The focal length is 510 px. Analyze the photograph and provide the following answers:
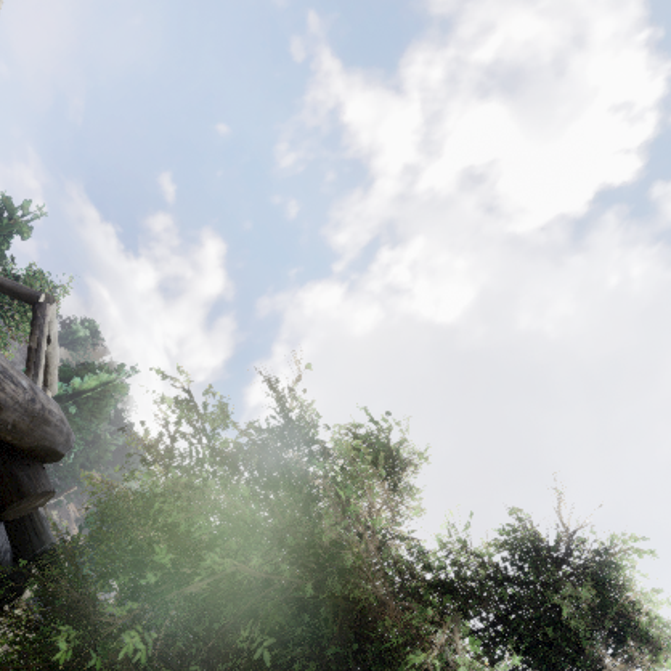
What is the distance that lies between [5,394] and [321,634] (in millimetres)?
2303

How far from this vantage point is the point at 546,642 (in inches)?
151

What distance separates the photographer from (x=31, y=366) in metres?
13.3

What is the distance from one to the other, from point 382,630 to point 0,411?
256 cm

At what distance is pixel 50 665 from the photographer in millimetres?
2838

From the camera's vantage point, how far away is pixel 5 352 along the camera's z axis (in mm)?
23411

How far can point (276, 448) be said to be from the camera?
219 inches

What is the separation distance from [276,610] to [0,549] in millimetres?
3997

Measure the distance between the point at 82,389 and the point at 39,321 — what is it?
19.9 metres

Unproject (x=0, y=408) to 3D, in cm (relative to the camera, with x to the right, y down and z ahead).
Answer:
(-202, 46, 305)

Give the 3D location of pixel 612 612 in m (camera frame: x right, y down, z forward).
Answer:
(1.97, 1.99, 3.49)

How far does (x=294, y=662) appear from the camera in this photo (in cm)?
276

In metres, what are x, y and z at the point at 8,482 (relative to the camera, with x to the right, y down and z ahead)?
(-2.61, 1.20, 3.98)

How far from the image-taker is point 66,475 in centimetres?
4365

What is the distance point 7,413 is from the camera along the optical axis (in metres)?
3.16

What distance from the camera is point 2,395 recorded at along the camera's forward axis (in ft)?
9.72

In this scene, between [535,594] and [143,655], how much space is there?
430 centimetres
